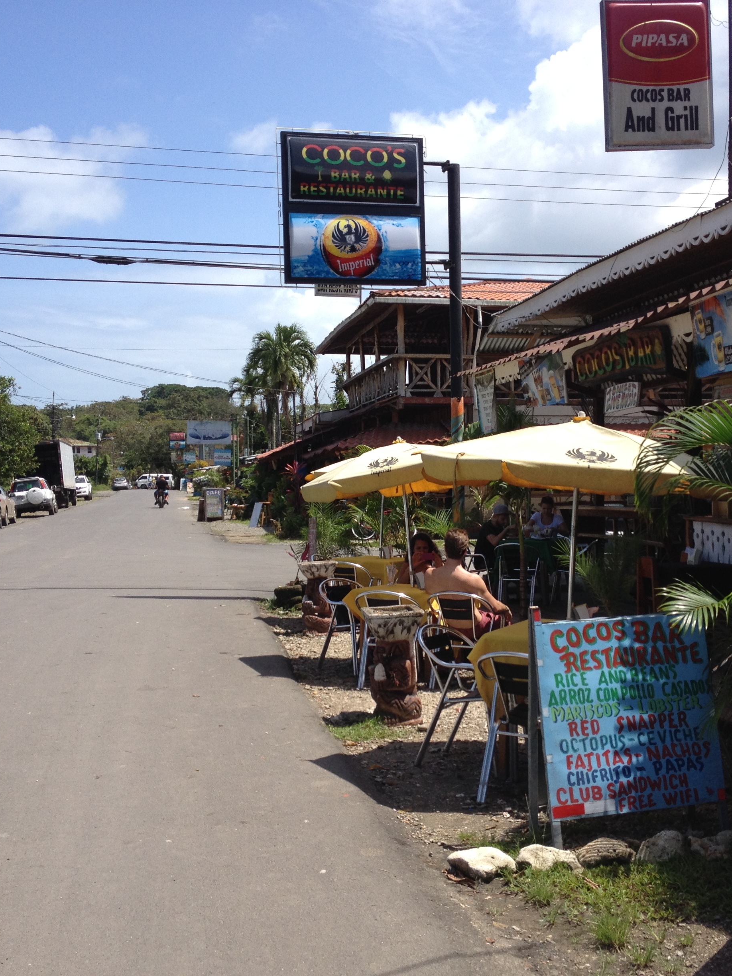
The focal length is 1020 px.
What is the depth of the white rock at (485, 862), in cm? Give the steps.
Edges: (452, 870), (514, 860)
Physical span ~ 30.0 cm
Apparent span = sqrt((514 - 452)**2 + (870 - 860)**2) = 63 px
Depth = focal length * physical span / apparent span = 1020 * 30.0 / 63 = 485.7 cm
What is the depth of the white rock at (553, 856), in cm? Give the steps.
Edges: (518, 854), (583, 867)
Physical span ~ 31.4 cm
Apparent span = sqrt((583 - 518)**2 + (867 - 854)**2) = 66 px
Depth = focal length * physical span / apparent span = 1020 * 31.4 / 66 = 485.3 cm
